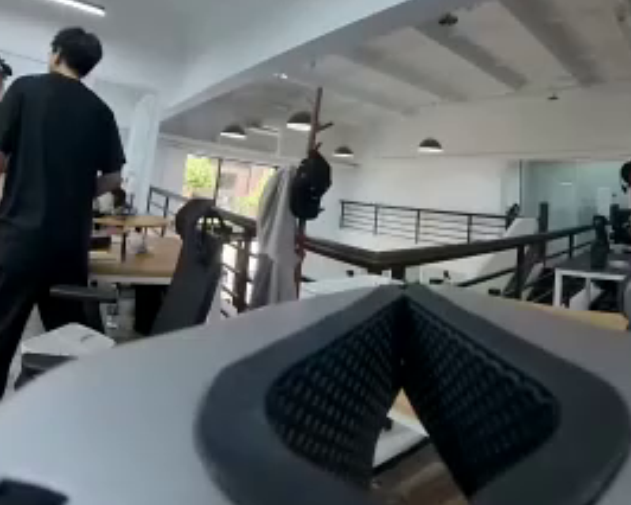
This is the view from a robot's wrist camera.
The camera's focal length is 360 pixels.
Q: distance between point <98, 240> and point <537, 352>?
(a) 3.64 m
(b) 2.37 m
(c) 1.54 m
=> (b)
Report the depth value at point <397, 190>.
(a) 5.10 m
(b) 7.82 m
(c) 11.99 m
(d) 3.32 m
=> (a)
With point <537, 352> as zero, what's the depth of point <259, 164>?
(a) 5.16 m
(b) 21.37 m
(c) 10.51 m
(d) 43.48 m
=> (a)
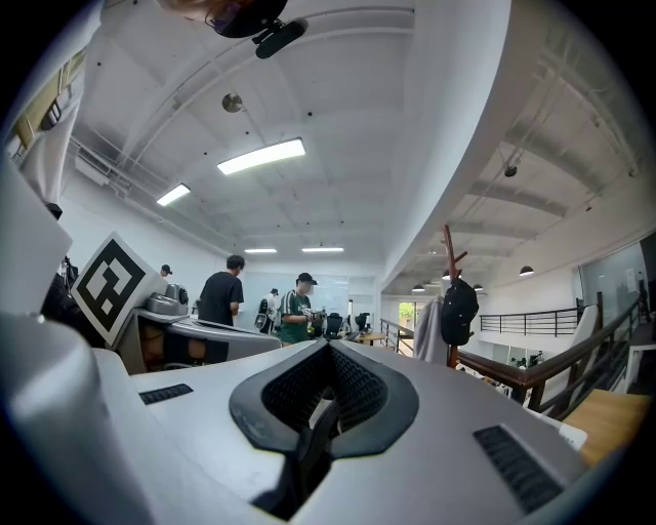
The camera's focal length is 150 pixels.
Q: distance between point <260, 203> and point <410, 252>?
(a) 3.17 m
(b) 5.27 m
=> (a)
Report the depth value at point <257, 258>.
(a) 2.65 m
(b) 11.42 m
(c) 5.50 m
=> (c)
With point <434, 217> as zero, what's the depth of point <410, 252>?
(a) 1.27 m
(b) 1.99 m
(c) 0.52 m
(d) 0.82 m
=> (d)
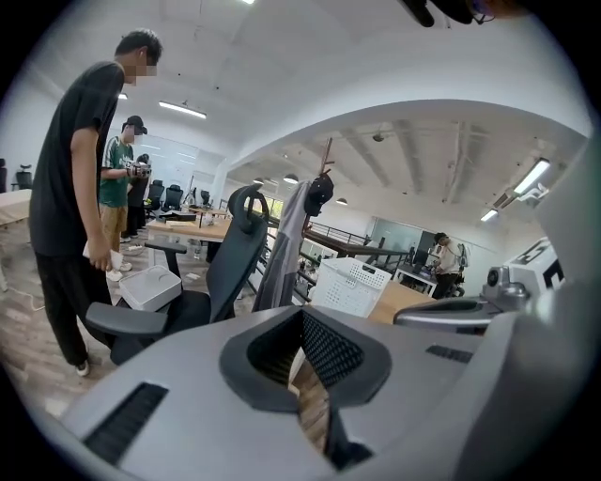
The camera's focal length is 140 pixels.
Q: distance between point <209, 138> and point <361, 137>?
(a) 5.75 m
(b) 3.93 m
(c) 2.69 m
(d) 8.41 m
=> (b)
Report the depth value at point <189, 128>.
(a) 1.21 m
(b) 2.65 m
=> (b)
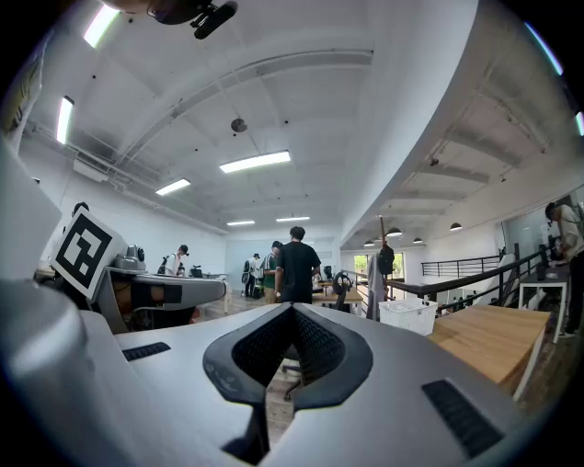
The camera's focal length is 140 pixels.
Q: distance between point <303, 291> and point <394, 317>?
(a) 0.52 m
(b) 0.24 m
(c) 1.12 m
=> (c)
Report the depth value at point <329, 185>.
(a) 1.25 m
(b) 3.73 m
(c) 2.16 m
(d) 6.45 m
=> (b)
